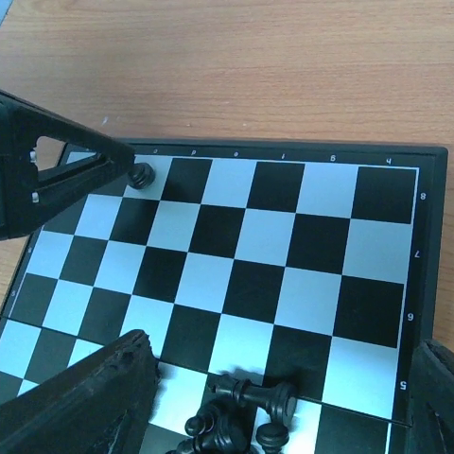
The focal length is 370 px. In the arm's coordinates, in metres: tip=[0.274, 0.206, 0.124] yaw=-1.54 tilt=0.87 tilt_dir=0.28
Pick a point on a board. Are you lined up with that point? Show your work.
Board: at (269, 264)
Spot straight below the gripper: (344, 355)
Gap right in the picture ≈ -0.039 m
Gap up in the picture ≈ 0.049 m
Picture right, in the arm's axes = (cos(yaw), sin(yaw)) = (cos(-1.54), sin(-1.54)) = (0.031, -1.000)
Picture up, in the arm's axes = (-sin(yaw), cos(yaw)) = (1.000, 0.031)
Move = gap right · picture right + gap up · picture up = -0.039 · (0.031, -1.000) + 0.049 · (1.000, 0.031) = (0.048, 0.041) m
Target = tip + move = (0.274, 0.206) + (0.048, 0.041) = (0.322, 0.247) m
Length of the move = √(0.048² + 0.041²) = 0.063 m
Lined up (within 0.02 m)? 0.063 ≥ 0.02, so no
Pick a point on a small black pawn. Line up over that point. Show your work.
Small black pawn: at (271, 435)
Spot straight below the gripper: (344, 355)
Gap right in the picture ≈ -0.033 m
Gap up in the picture ≈ -0.035 m
Picture right, in the arm's axes = (cos(yaw), sin(yaw)) = (cos(-1.54), sin(-1.54)) = (0.031, -1.000)
Picture up, in the arm's axes = (-sin(yaw), cos(yaw)) = (1.000, 0.031)
Move = gap right · picture right + gap up · picture up = -0.033 · (0.031, -1.000) + (-0.035) · (1.000, 0.031) = (-0.036, 0.032) m
Target = tip + move = (0.274, 0.206) + (-0.036, 0.032) = (0.238, 0.238) m
Length of the move = √((-0.036)² + 0.032²) = 0.048 m
Lined up already (within 0.02 m)? 0.048 ≥ 0.02, so no
